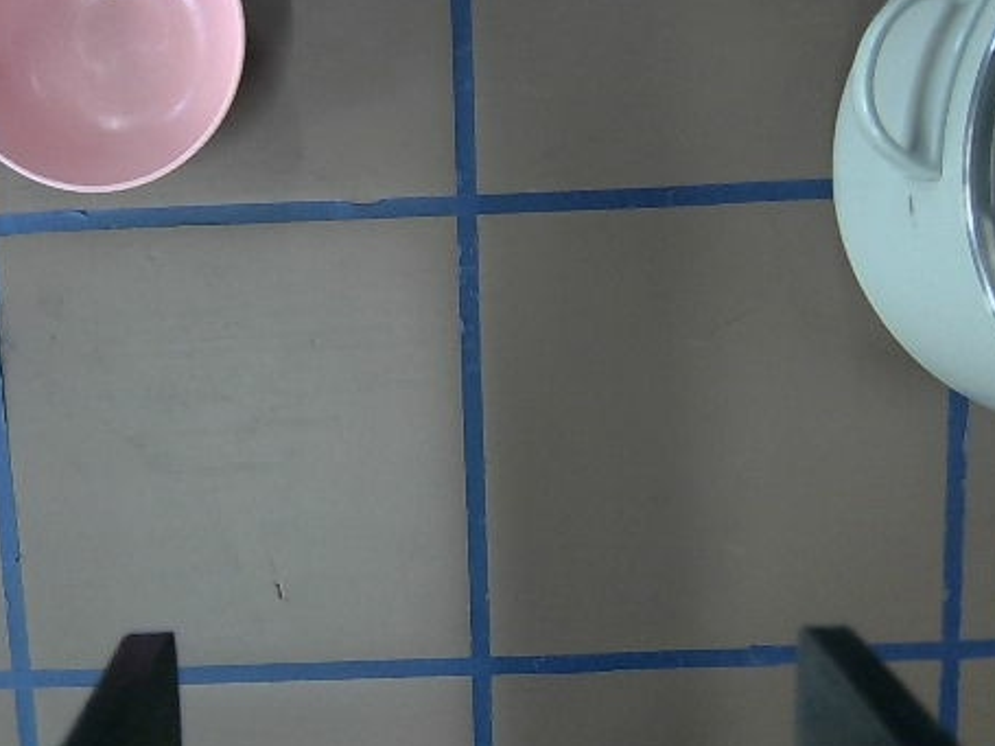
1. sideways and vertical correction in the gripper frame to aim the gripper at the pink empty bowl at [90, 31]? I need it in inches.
Left 6 inches, then up 6 inches.
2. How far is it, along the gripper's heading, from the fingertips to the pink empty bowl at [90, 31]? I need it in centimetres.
Approx. 34 centimetres.
